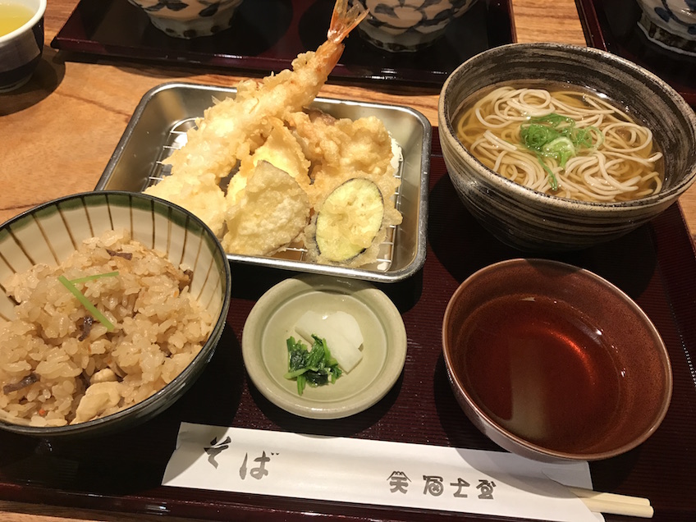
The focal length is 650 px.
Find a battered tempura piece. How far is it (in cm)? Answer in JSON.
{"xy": [345, 153], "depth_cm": 40.2}
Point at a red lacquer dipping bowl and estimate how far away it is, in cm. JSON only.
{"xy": [554, 361], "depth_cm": 32.5}
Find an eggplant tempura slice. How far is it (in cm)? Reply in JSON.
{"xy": [349, 220], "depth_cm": 37.7}
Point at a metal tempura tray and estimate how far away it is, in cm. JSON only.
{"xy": [192, 103], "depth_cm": 44.7}
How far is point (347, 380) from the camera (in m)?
0.330
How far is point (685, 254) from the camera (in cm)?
38.5
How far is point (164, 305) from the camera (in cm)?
30.7
